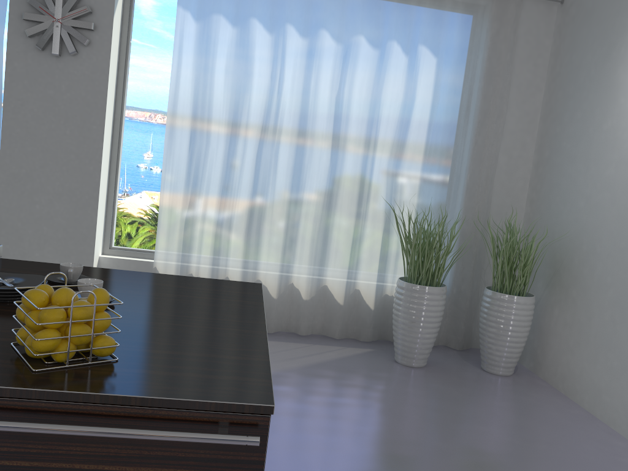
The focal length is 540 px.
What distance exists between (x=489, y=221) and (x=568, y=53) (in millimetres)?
1528

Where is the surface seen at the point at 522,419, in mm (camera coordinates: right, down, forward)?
(1321, 1162, 3439)

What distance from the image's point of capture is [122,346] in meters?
1.39

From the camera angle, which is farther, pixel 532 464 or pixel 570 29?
pixel 570 29

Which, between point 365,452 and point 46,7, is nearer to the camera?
point 365,452

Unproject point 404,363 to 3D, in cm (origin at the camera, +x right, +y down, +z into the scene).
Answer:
(70, 99, 420)

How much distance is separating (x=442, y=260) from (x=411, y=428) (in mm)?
1513

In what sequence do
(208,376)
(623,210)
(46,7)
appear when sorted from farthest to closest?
(46,7) → (623,210) → (208,376)

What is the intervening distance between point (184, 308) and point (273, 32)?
3103mm

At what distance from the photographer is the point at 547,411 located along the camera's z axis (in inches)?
143

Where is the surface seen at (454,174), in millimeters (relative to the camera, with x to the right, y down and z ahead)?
(1194, -518, 4613)

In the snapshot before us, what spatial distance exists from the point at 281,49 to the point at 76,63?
5.16 ft

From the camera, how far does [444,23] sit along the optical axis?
176 inches

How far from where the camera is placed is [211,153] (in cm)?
443

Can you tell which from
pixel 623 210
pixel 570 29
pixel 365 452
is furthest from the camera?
pixel 570 29

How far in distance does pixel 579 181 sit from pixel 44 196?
4.10 m

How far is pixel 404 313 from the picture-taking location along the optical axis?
13.5ft

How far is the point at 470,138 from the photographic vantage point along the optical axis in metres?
4.67

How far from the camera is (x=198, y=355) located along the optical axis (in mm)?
1393

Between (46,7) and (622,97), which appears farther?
(46,7)

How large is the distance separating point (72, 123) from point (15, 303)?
3284 millimetres

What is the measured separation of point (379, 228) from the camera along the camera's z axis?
15.1ft

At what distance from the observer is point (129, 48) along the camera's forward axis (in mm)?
4432
